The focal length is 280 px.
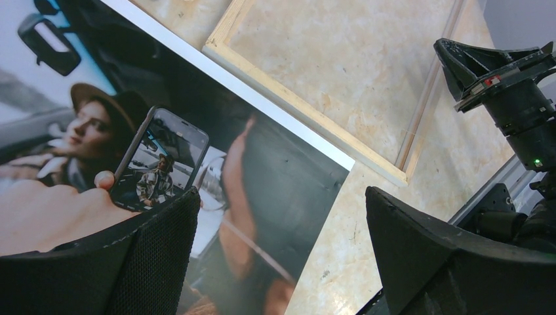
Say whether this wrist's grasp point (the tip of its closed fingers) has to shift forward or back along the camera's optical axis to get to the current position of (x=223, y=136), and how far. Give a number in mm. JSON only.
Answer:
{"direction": "forward", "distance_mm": 173}

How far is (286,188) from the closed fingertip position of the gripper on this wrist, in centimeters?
20.4

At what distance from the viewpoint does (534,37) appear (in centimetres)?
55.2

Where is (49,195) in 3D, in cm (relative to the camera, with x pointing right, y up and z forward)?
(-21.1, -3.4, 25.3)

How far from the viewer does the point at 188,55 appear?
1.020ft

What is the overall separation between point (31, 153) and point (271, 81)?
0.811ft

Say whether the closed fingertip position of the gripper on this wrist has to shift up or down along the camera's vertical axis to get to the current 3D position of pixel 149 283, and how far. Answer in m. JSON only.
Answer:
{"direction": "down", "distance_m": 0.021}

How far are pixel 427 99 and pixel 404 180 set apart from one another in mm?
152

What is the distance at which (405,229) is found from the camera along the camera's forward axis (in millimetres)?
101

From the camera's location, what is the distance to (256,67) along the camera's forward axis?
346 millimetres

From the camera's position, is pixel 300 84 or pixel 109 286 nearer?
pixel 109 286

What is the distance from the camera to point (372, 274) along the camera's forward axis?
1.320 feet

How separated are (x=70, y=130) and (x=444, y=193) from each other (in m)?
0.52

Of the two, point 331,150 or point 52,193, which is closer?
point 52,193

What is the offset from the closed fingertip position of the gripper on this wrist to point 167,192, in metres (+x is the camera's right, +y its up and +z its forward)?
(-0.120, -0.017, 0.144)

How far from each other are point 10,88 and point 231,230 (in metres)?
0.24

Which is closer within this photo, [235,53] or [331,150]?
[235,53]

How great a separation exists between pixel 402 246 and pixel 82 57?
316 mm

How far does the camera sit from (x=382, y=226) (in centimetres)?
12.3

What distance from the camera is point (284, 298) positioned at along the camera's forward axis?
34.0 centimetres

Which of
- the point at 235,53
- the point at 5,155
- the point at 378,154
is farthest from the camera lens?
the point at 378,154

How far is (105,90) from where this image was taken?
27.6cm

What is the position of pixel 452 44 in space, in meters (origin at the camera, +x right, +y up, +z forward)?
(0.230, 0.153, 0.379)

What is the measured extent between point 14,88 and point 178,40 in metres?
0.15

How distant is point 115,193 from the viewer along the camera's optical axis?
274 mm

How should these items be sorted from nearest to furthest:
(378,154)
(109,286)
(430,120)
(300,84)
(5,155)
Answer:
(109,286) → (5,155) → (300,84) → (378,154) → (430,120)

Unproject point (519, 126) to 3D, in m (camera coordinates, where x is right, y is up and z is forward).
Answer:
(0.292, 0.037, 0.345)
